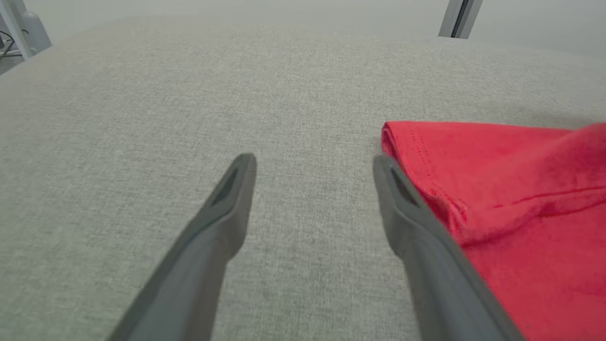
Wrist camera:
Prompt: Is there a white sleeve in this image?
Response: no

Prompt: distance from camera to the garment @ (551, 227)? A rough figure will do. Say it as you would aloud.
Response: six inches

